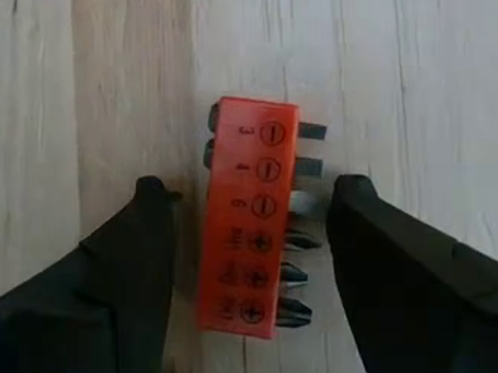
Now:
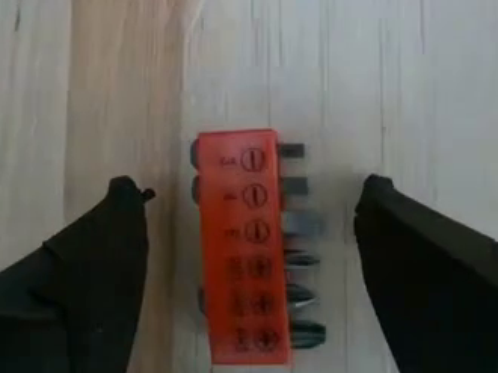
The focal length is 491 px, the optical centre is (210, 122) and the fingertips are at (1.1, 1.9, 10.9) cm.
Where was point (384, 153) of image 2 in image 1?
[405, 111]
